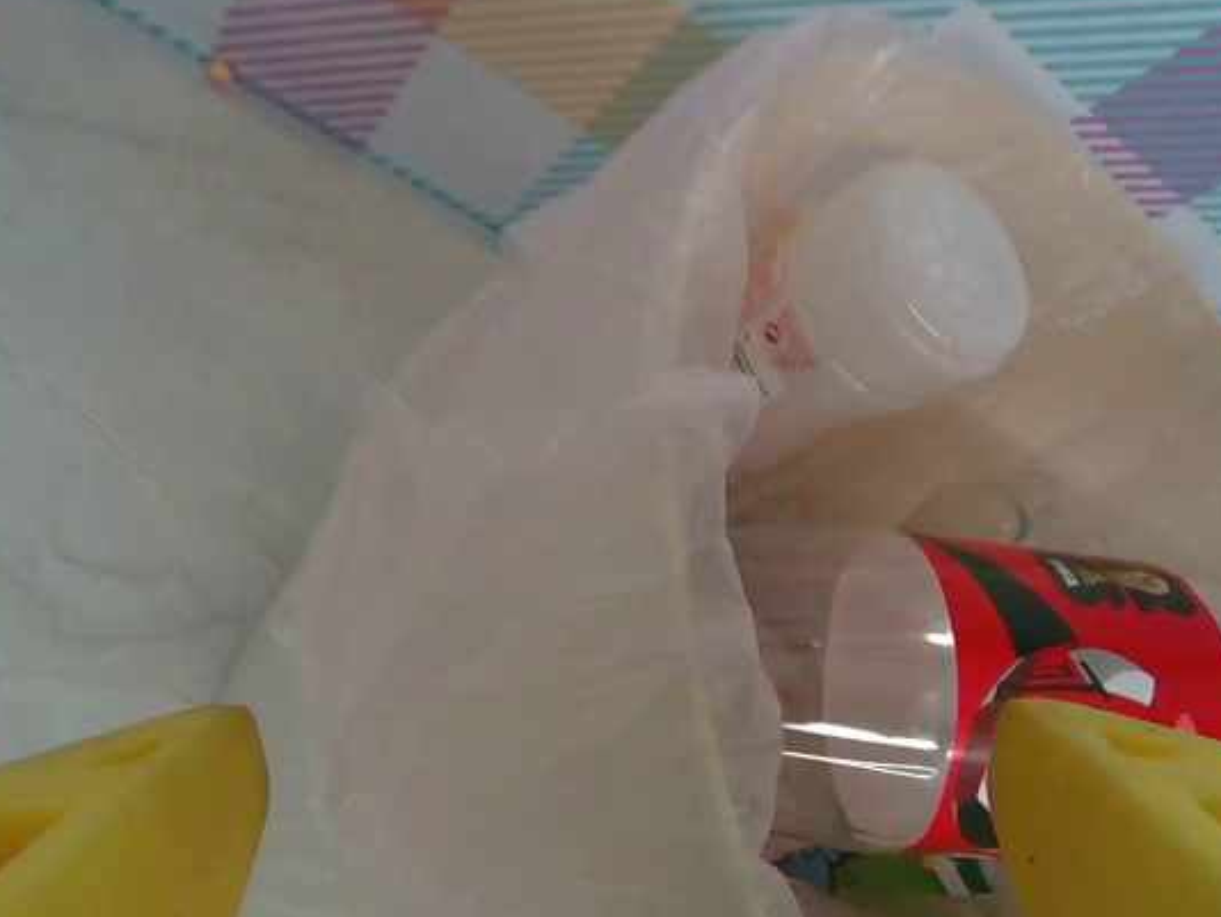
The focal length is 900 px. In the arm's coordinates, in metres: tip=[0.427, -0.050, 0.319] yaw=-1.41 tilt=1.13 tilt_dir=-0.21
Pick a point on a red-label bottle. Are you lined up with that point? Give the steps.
Red-label bottle: at (1055, 662)
Spot straight below the gripper: (604, 757)
Gap right in the image ≈ 0.112 m
Gap up in the image ≈ 0.030 m
Image right, in the arm's axes = (cos(yaw), sin(yaw)) = (cos(-1.41), sin(-1.41)) = (0.160, -0.987)
Image up, in the arm's axes = (-sin(yaw), cos(yaw)) = (0.987, 0.160)
Move = gap right × image right + gap up × image up = 0.112 × (0.160, -0.987) + 0.030 × (0.987, 0.160) = (0.048, -0.106) m
Goal = tip + move = (0.427, -0.050) + (0.048, -0.106) = (0.475, -0.156) m
Distance to move = √(0.048² + (-0.106)²) = 0.116 m
Lined up (within 0.02 m)? 0.116 ≥ 0.02, so no
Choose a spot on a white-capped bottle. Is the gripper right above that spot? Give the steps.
White-capped bottle: at (906, 284)
Spot straight below the gripper: (604, 757)
Gap right in the image ≈ 0.088 m
Gap up in the image ≈ 0.111 m
Image right, in the arm's axes = (cos(yaw), sin(yaw)) = (cos(-1.41), sin(-1.41)) = (0.160, -0.987)
Image up, in the arm's axes = (-sin(yaw), cos(yaw)) = (0.987, 0.160)
Move = gap right × image right + gap up × image up = 0.088 × (0.160, -0.987) + 0.111 × (0.987, 0.160) = (0.124, -0.069) m
Goal = tip + move = (0.427, -0.050) + (0.124, -0.069) = (0.551, -0.119) m
Distance to move = √(0.124² + (-0.069)²) = 0.142 m
Lined up (within 0.02 m)? 0.142 ≥ 0.02, so no
